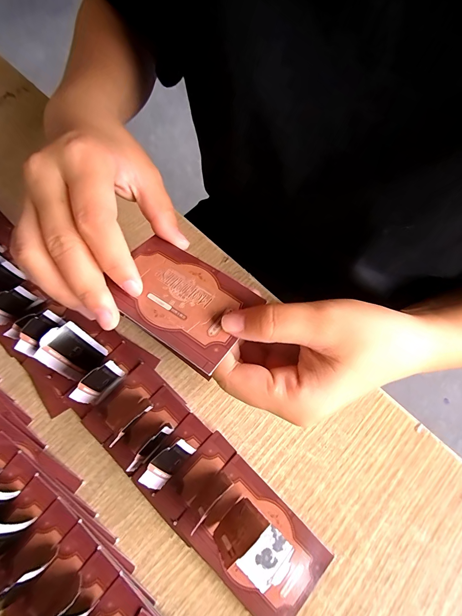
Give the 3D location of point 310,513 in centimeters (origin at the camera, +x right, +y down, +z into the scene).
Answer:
(5.1, 13.1, 19.8)

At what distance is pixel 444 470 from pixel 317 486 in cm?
8.9

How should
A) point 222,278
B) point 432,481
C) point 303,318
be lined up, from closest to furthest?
point 303,318 → point 222,278 → point 432,481

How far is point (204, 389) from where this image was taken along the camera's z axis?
0.227 m

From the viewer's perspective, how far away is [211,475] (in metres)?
0.197

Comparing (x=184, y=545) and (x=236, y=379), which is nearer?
(x=236, y=379)

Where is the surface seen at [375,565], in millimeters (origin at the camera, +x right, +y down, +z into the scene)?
(88, 157, 188)

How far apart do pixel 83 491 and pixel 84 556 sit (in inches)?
1.36

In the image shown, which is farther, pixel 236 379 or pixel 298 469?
pixel 298 469

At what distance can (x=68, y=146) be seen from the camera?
0.481 feet

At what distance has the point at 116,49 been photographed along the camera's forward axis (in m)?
0.251

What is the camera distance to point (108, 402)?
212mm

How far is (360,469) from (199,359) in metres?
0.146

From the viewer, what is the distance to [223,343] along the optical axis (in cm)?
15.5

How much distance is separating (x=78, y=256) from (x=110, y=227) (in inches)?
0.84

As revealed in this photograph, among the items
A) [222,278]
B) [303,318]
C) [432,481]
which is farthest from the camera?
[432,481]

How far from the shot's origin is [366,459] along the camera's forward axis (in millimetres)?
211

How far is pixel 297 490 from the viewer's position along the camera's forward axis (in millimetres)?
203

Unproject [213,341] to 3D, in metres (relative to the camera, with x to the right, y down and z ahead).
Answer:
(-0.009, 0.017, 0.155)

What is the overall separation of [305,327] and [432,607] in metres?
0.191

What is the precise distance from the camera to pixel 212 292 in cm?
17.1

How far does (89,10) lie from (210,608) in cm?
45.2

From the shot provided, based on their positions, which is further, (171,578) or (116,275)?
(171,578)
